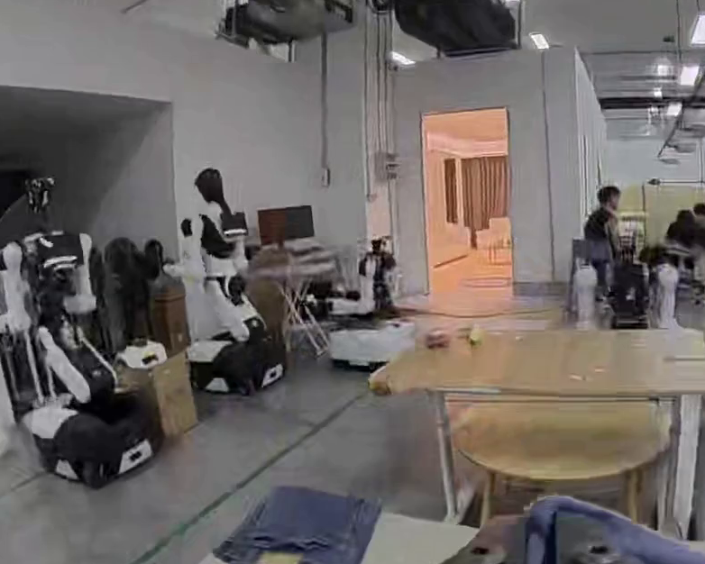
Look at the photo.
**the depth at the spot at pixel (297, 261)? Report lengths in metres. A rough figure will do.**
About 5.1 metres.

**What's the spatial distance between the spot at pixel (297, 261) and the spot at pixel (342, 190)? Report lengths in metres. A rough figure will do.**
About 1.4 metres.

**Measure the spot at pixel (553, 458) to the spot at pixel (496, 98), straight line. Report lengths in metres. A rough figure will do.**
About 5.3 metres.

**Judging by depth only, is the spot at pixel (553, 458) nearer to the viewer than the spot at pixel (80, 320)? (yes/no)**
Yes.

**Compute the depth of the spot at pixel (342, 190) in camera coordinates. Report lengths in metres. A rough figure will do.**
About 6.1 metres.

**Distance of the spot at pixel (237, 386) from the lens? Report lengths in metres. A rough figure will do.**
About 3.5 metres.

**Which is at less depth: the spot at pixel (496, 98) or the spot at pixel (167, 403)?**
The spot at pixel (167, 403).

